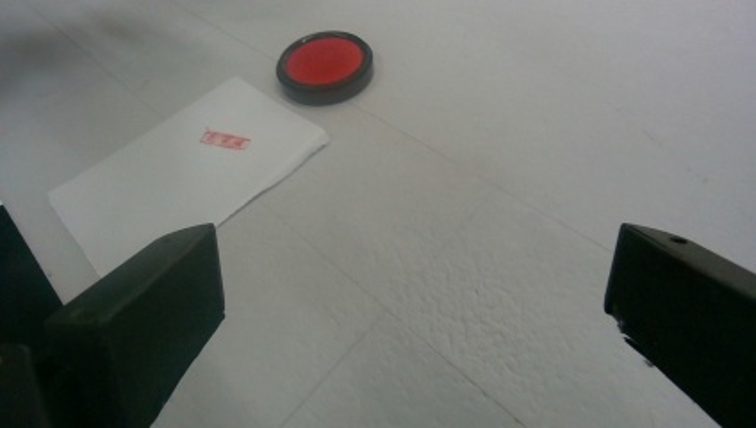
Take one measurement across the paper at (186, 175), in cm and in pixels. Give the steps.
Physical span ≈ 14.8 cm
Edges: (78, 243), (290, 110)
Span in the image = sqrt((290 - 78)^2 + (243 - 110)^2) = 250 px
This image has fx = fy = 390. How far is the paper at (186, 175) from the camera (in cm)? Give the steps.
Depth = focal length * physical span / span in the image = 390 * 14.8 / 250 = 23.1 cm
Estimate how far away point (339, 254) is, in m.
0.20
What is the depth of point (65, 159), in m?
0.26
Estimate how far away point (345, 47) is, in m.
0.28
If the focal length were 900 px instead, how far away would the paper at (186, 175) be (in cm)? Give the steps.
Depth = focal length * physical span / span in the image = 900 * 14.8 / 250 = 53.3 cm
